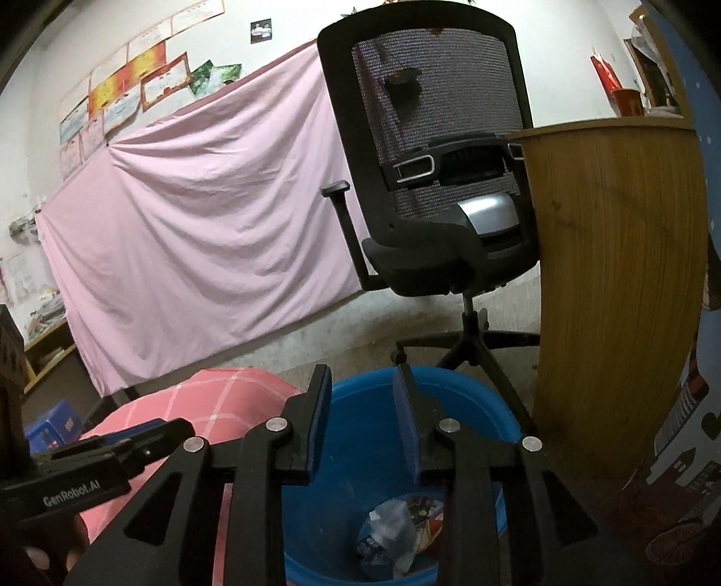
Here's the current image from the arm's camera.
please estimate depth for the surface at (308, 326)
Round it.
That's 121cm.
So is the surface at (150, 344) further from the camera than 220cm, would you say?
no
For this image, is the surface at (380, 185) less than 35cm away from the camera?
no
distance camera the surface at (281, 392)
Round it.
Approximately 40cm.
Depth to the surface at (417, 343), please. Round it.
97cm, roughly.
